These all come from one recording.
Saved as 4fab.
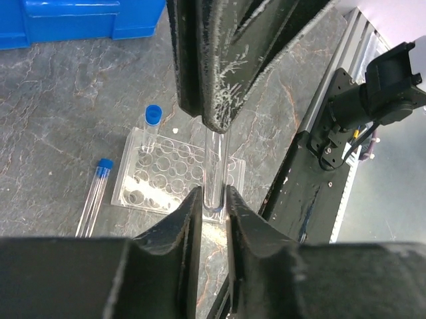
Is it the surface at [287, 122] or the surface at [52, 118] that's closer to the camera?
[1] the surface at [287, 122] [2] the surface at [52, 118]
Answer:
2
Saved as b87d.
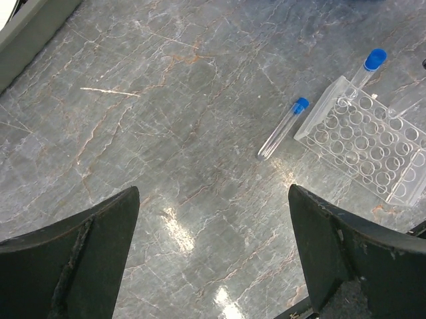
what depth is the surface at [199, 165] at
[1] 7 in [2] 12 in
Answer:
2
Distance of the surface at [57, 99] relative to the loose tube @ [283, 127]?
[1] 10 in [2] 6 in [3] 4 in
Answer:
1
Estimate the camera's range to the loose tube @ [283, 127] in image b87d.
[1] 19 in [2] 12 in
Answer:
2
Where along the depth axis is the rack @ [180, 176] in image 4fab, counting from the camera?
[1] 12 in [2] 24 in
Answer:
1
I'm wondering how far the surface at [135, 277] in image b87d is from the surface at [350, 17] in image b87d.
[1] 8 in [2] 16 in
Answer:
2
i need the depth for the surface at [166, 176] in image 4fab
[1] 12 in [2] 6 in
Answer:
1
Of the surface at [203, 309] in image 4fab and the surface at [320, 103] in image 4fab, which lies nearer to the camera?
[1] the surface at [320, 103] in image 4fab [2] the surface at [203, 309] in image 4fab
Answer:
2
